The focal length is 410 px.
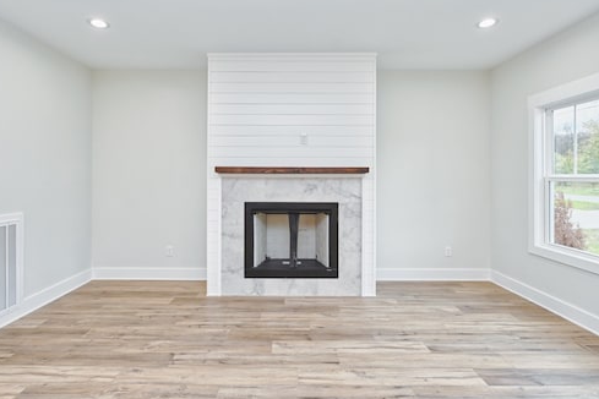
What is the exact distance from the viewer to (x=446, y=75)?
4.73 meters

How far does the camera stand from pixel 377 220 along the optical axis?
4.82 meters

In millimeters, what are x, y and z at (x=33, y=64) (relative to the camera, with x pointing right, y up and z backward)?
(-2380, 1211, -3523)

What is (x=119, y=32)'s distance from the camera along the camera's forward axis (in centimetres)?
338

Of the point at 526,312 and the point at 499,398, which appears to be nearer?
the point at 499,398

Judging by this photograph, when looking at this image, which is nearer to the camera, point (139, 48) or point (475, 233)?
point (139, 48)

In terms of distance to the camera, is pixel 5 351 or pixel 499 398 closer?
pixel 499 398

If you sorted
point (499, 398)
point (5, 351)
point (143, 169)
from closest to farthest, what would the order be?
point (499, 398) < point (5, 351) < point (143, 169)

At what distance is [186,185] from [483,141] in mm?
3484

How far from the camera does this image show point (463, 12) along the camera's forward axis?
3.05m

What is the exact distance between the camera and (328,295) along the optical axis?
4.19m

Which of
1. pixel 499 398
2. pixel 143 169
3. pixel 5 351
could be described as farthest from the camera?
pixel 143 169

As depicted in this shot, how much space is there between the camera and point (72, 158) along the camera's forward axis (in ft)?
13.9

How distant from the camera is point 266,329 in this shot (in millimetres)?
3250

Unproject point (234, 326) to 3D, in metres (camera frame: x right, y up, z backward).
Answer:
(-0.52, -1.01, -3.32)

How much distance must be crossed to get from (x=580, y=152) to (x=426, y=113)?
5.36 ft

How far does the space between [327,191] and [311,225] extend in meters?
0.53

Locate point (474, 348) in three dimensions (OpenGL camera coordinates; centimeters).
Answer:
(121, -103, -295)

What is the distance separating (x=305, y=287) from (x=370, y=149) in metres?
1.53

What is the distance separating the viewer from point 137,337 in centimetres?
307

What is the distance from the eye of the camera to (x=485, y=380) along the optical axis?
8.22ft

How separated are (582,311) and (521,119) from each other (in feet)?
6.08

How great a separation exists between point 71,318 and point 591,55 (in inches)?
184
